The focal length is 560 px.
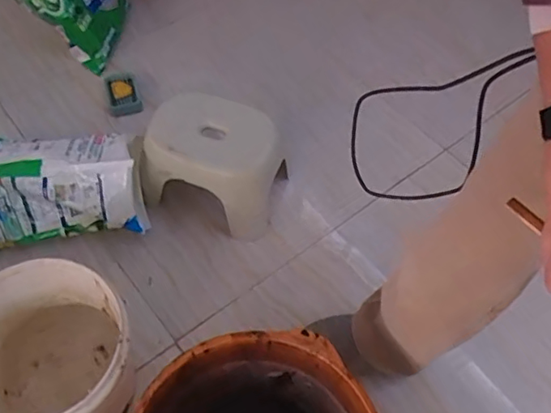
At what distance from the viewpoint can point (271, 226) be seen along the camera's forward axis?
49.31 inches

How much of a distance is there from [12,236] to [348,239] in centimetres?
72.9

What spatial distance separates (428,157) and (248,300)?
0.583 meters

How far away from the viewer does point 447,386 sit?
3.549 ft

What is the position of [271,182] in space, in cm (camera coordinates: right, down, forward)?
(-1.0, -5.2, 120.6)

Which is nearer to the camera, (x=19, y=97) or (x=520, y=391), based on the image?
(x=520, y=391)

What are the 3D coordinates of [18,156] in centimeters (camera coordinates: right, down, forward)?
(-53.4, -10.4, 113.2)

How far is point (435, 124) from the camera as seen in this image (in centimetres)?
141.3

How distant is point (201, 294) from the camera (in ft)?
3.802

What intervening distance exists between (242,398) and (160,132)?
1.786 ft

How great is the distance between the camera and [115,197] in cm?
114.1

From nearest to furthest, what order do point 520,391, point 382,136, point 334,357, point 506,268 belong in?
point 506,268 → point 334,357 → point 520,391 → point 382,136

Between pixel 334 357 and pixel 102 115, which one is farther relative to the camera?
pixel 102 115

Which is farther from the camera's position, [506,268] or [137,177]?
[137,177]

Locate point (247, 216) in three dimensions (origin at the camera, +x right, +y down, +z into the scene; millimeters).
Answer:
(-62, 22, 1223)

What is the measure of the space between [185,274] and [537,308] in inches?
27.51

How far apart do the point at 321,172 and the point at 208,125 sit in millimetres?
288

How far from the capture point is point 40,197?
113.3 cm

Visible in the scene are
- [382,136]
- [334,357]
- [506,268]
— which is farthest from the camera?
[382,136]

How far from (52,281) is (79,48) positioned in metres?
0.787

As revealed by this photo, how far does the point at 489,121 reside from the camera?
1.409 meters

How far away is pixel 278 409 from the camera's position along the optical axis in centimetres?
97.9

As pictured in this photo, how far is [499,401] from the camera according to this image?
3.510 feet
